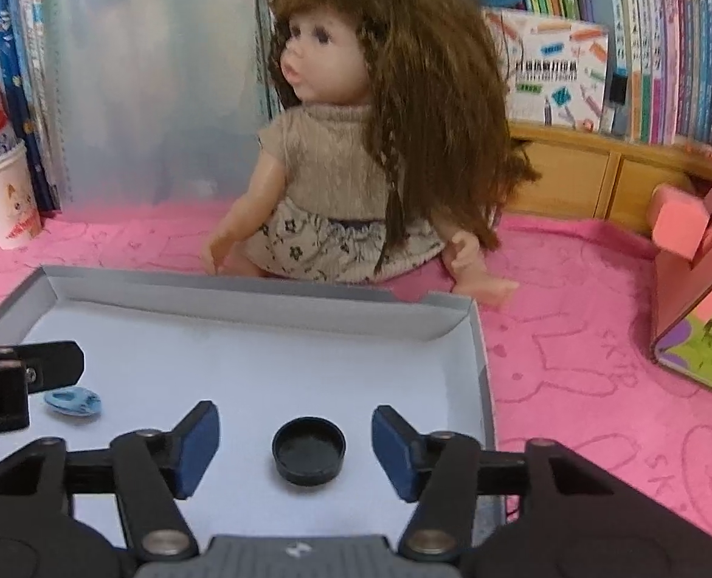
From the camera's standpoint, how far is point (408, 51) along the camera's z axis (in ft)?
0.727

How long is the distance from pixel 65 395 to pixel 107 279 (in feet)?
0.305

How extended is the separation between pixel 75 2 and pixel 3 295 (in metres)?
0.288

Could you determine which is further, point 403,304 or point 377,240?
point 377,240

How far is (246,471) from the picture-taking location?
196 millimetres

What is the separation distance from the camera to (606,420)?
22.5cm

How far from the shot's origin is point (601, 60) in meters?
0.316

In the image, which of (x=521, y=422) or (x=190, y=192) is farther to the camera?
(x=190, y=192)

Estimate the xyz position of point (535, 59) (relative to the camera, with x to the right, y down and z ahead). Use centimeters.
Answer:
(15.6, -19.1, 32.5)

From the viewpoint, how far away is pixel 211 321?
27.7 cm

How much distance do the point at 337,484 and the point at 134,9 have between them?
411 millimetres

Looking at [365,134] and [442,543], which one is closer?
[442,543]

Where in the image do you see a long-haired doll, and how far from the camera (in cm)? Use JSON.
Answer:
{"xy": [354, 160], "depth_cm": 29.0}

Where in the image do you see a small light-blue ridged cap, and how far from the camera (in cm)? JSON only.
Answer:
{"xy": [75, 403], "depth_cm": 20.4}

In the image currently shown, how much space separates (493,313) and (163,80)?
0.338 meters

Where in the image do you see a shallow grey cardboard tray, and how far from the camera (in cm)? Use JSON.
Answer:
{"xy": [458, 312], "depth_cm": 25.8}

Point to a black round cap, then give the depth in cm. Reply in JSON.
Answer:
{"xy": [309, 450], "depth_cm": 20.3}

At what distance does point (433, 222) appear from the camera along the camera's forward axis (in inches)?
11.68

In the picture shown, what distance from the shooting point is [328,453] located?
20.2 centimetres

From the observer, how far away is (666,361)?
249mm

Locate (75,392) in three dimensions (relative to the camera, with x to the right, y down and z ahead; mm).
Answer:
(-152, 57, 209)
